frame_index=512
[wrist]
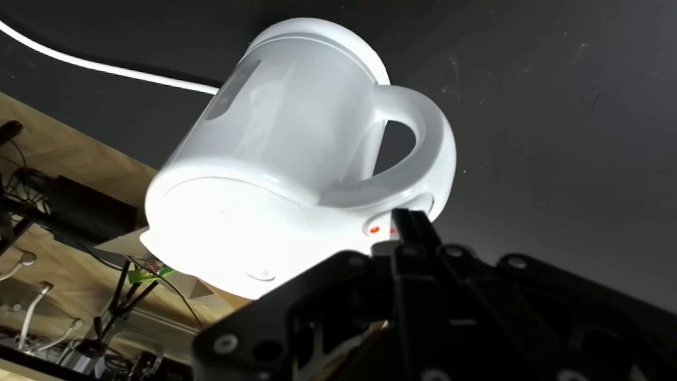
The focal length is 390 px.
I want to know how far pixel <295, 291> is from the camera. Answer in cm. 10.4 cm.
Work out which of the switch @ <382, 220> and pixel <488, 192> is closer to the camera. The switch @ <382, 220>.
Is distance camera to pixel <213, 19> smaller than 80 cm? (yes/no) Yes.
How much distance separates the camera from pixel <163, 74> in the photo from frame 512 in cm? 36.8 cm.
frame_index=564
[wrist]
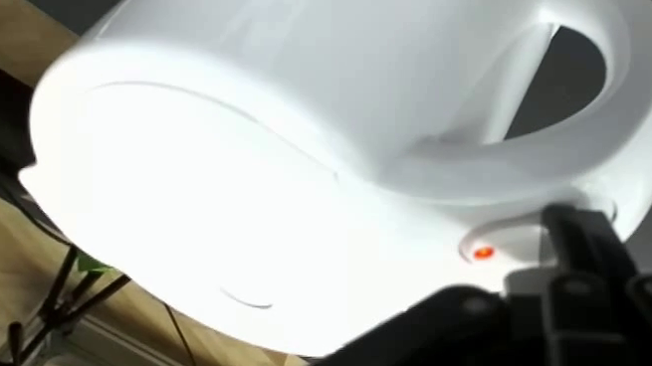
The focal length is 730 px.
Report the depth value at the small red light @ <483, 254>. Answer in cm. 16.8 cm.
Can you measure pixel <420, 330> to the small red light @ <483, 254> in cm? 6.0 cm.
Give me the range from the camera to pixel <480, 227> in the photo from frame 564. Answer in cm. 16.6 cm.
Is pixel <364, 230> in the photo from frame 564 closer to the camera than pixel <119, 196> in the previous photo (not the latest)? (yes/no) Yes.
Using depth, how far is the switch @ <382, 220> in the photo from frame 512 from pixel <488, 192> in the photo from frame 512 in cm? 24.1 cm.
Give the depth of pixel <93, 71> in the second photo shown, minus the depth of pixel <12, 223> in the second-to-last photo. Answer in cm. -174.5 cm.
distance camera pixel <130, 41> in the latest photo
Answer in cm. 17.4 cm.
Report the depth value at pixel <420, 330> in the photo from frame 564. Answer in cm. 11.2 cm.
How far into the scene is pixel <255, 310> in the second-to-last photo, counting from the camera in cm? 9.7 cm.
